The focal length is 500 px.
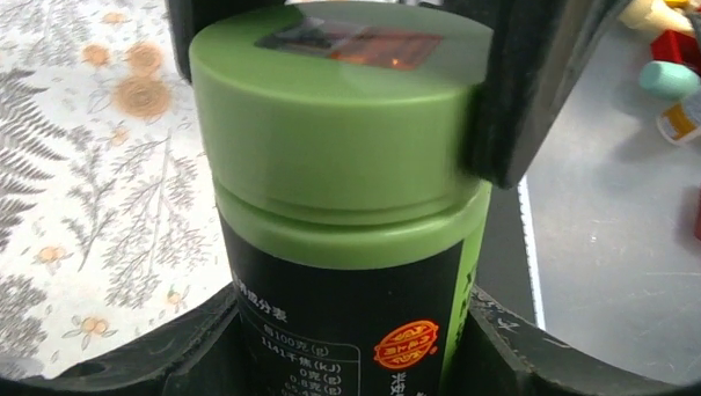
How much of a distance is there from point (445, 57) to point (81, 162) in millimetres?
390

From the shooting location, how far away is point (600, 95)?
0.617 m

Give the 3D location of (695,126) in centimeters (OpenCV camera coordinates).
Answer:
(41.6, -8.6, 58.8)

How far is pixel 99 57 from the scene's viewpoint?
17.30 inches

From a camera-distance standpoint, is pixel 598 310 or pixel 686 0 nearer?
pixel 598 310

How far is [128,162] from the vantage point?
406mm

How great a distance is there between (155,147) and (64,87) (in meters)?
0.090

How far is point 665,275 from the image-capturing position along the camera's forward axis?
20.54 inches

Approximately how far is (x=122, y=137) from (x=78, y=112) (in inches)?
1.58

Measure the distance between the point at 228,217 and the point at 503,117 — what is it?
4.4 centimetres

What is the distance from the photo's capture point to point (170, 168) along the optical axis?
1.358ft

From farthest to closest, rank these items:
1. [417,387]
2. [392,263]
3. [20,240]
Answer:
[20,240] > [417,387] > [392,263]

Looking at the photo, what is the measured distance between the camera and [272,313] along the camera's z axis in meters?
0.086

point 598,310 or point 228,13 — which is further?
point 598,310

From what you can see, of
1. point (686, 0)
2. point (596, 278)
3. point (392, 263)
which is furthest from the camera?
point (686, 0)

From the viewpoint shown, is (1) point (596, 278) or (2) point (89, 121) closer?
(2) point (89, 121)

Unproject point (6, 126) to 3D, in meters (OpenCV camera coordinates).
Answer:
(-0.266, -0.055, 0.390)

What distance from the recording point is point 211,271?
387 mm

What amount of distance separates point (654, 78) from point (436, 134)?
683 mm

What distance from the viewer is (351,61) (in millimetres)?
72

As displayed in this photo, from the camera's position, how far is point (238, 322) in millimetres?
106

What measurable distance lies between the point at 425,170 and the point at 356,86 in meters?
0.015

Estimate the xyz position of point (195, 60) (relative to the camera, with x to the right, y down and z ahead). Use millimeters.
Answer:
(-22, -20, 72)
